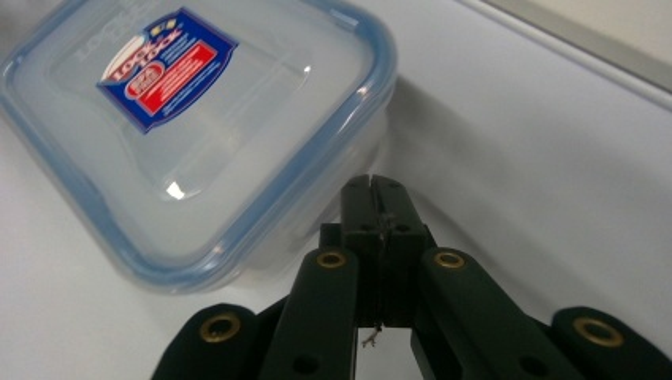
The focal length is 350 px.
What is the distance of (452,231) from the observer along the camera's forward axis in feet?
0.384

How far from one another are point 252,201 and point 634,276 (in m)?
0.113

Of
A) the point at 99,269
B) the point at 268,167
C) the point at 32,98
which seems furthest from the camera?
the point at 99,269

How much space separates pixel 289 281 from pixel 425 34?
4.64 inches

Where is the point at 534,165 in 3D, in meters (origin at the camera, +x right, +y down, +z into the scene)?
(0.070, -0.008, 0.120)

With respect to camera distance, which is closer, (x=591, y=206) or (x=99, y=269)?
(x=591, y=206)

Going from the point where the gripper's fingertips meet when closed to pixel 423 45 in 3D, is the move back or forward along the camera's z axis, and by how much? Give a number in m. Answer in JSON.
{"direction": "forward", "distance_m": 0.035}

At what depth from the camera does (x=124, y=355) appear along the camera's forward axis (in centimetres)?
12.4

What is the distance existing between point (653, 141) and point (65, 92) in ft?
0.627

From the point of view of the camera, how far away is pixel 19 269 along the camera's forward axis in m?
0.147

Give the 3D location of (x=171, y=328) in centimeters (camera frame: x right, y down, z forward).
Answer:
(-5.9, 5.0, 12.4)

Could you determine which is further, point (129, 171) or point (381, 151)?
point (381, 151)

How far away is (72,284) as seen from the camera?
13.9 centimetres

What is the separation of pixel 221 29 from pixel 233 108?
0.030 metres

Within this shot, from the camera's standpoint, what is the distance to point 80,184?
92 mm

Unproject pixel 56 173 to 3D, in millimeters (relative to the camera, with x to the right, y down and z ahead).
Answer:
(-78, -5, 96)

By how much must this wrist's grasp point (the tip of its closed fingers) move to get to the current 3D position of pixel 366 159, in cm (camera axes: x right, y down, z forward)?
(0.3, -1.8, 2.1)

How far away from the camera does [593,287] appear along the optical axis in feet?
0.337

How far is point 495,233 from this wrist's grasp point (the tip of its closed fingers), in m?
0.045

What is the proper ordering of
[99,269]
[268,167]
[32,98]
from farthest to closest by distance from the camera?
1. [99,269]
2. [32,98]
3. [268,167]

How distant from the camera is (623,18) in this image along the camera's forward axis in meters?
0.118

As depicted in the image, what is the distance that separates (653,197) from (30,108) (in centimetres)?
19.9

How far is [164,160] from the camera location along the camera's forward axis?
0.294 ft

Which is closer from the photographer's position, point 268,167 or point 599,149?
point 268,167

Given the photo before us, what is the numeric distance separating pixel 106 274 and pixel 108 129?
0.233 ft

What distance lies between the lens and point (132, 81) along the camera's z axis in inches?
3.99

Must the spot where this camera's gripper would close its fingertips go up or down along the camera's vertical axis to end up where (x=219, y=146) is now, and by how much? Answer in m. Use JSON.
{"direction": "up", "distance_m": 0.018}
